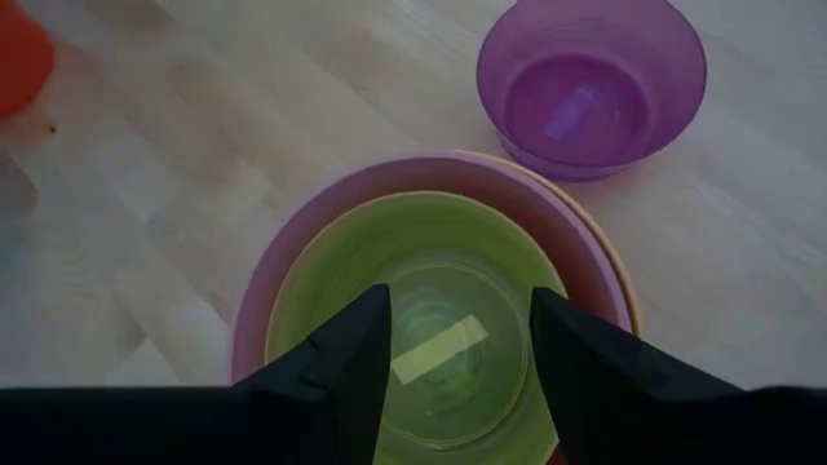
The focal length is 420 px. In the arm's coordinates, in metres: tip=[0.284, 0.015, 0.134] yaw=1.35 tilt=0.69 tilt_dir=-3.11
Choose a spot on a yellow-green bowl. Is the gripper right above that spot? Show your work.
Yellow-green bowl: at (414, 317)
Spot straight below the gripper: (476, 331)
Error right in the picture ≈ -0.027 m
Error up in the picture ≈ 0.007 m
Picture right, in the arm's axes = (cos(yaw), sin(yaw)) = (cos(1.35), sin(1.35)) = (0.219, 0.976)
Picture up, in the arm's axes = (-sin(yaw), cos(yaw)) = (-0.976, 0.219)
Move = error right × picture right + error up × picture up = -0.027 × (0.219, 0.976) + 0.007 × (-0.976, 0.219) = (-0.013, -0.025) m
Goal = tip + move = (0.284, 0.015) + (-0.013, -0.025) = (0.271, -0.010) m
Distance to move = √((-0.013)² + (-0.025)²) = 0.028 m
Lined up (within 0.02 m)? 0.028 ≥ 0.02, so no
